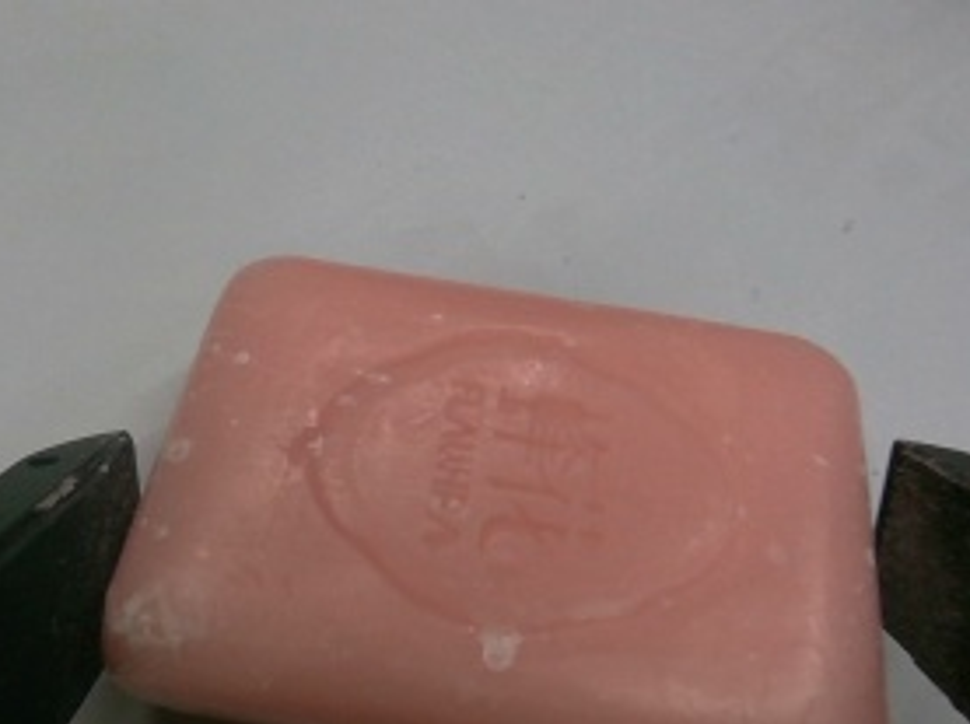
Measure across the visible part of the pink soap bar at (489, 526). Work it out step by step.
Real size ≈ 7.6 cm
Edge pixels: (156, 469), (874, 592)
Size in the image = √((874 − 156)² + (592 − 469)²) = 728 px
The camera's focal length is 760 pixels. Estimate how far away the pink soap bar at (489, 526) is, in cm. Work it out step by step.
Depth = focal length × real size ÷ size in the image = 760 × 7.6 ÷ 728 = 7.9 cm
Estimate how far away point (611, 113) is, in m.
0.146
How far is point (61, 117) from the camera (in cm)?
13.9
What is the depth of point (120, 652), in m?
0.073
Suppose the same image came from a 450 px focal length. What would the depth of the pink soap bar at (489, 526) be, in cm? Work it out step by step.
Depth = focal length × real size ÷ size in the image = 450 × 7.6 ÷ 728 = 4.7 cm
